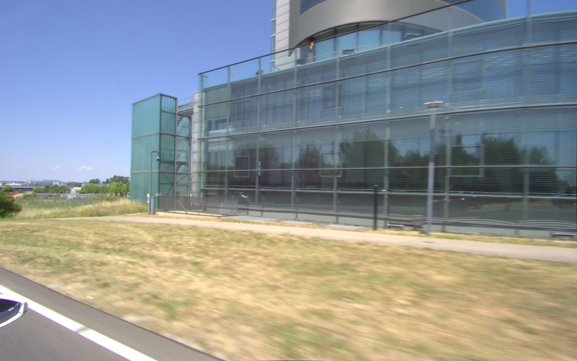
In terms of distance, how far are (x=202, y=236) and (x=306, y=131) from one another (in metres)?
9.48

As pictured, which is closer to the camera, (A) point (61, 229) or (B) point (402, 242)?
(B) point (402, 242)

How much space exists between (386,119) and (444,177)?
3.50 metres

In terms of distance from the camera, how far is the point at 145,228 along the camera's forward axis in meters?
11.4

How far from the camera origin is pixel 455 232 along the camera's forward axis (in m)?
12.1

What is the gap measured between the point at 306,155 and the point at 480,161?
7.95m

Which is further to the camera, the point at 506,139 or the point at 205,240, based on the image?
the point at 506,139

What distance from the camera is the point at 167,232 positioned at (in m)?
10.2

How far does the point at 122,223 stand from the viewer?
13.0m

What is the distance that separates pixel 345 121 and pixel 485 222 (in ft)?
25.3

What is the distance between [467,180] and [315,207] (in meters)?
7.32

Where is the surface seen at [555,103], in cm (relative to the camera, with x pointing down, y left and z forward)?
(-304, -1020, 1128)

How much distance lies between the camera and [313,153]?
60.7 feet

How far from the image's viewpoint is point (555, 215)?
37.4ft

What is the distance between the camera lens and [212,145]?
818 inches

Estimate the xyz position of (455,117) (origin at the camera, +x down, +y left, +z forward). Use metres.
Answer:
(-2.86, -7.23, 12.80)

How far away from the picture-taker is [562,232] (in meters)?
11.3

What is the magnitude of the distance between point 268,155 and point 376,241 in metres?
10.1

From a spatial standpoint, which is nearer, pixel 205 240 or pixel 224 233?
pixel 205 240

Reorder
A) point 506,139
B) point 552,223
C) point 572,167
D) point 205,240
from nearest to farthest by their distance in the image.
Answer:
point 205,240 < point 572,167 < point 552,223 < point 506,139

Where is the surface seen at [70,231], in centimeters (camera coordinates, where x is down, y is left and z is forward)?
(157, 786, 1062)

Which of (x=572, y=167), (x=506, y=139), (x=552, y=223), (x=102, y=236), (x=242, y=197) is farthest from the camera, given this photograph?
(x=242, y=197)

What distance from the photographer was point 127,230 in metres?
10.8
